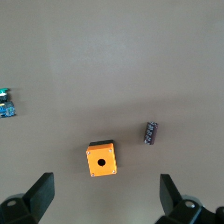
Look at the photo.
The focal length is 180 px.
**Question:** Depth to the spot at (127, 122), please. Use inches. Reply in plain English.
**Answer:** The spot at (127, 122) sits about 20.9 in away.

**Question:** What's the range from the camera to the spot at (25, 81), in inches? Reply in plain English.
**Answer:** Close to 20.2 in.

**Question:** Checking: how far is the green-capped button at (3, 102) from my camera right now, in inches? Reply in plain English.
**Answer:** I'd estimate 19.7 in.

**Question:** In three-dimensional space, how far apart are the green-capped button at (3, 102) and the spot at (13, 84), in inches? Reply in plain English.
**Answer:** It's about 2.2 in.

